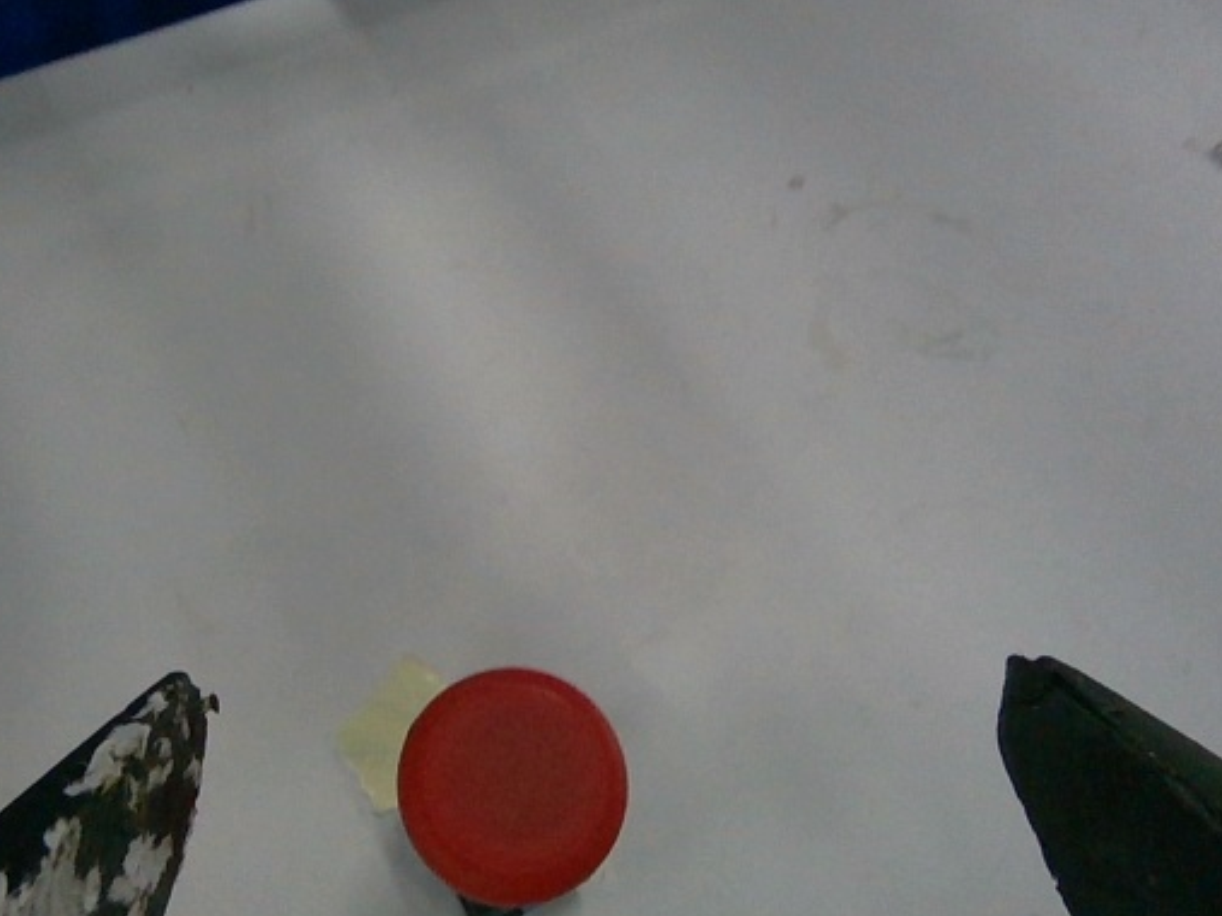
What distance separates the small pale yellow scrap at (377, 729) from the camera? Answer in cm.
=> 23.1 cm.
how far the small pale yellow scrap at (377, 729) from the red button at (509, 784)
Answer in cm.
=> They're about 8.2 cm apart.
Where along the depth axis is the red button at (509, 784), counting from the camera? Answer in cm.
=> The depth is 15.7 cm.
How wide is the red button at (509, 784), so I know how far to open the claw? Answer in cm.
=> Somewhere near 3.7 cm.
